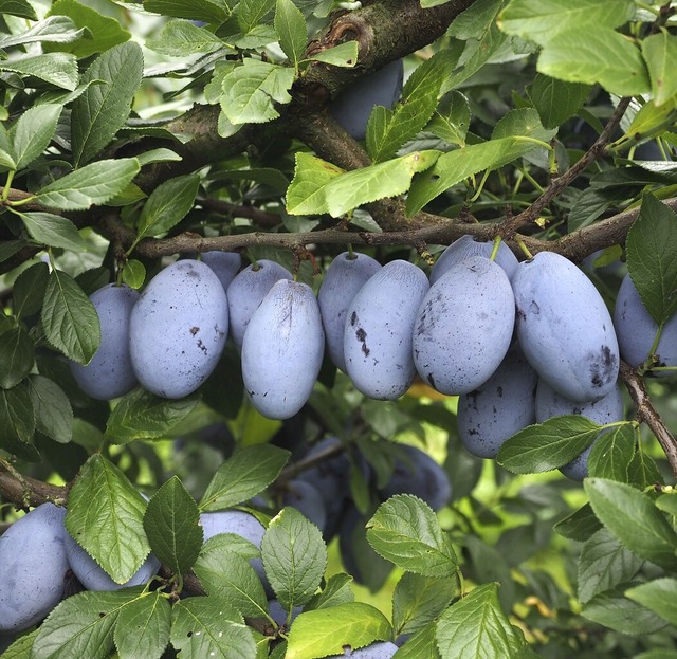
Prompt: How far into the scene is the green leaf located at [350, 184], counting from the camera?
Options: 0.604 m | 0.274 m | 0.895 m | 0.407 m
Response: 0.407 m

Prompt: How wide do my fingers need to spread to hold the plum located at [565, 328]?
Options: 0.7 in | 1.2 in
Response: 1.2 in

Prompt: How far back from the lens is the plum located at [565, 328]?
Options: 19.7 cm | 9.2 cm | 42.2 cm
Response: 42.2 cm

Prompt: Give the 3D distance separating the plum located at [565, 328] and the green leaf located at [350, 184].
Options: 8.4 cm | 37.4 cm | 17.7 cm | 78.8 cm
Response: 8.4 cm

